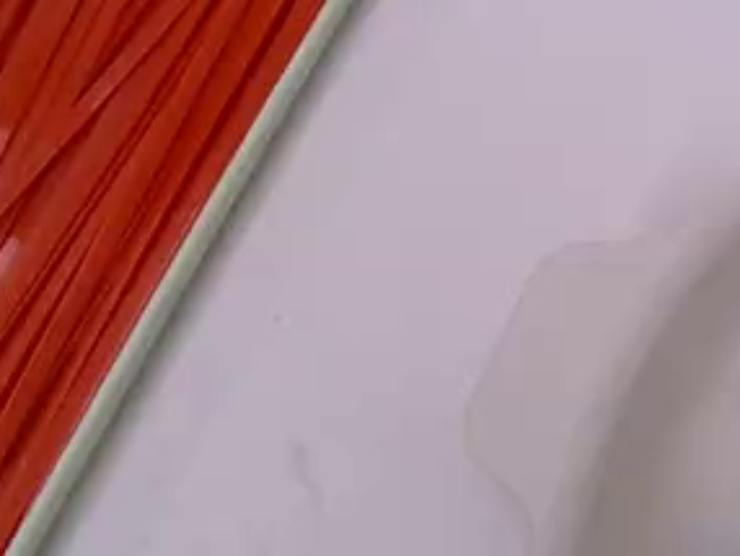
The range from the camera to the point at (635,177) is 10.6 inches.
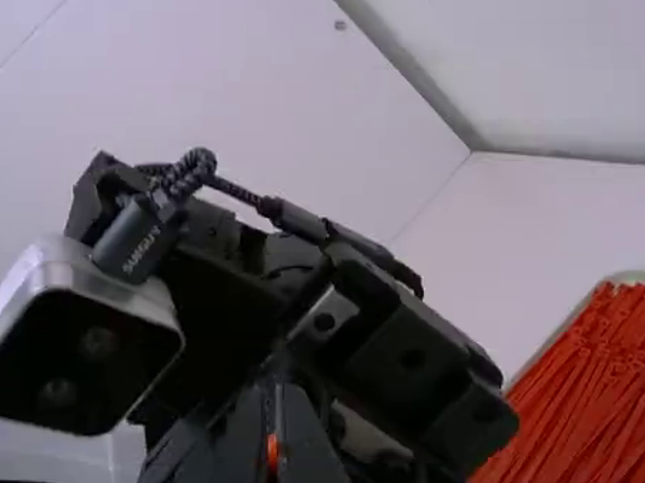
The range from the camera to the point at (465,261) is 29.5 inches.
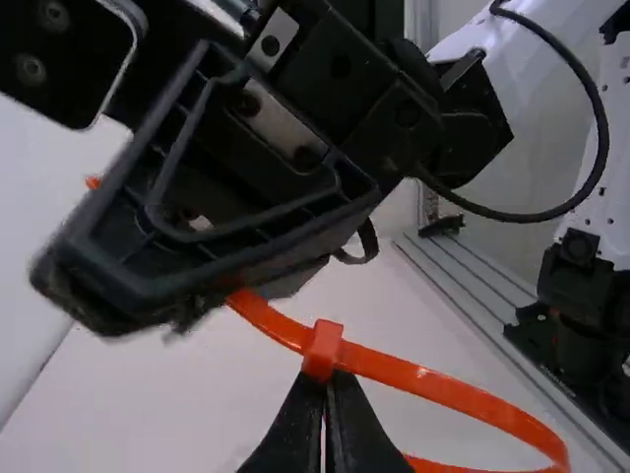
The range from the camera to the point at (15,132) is 27.1 inches.
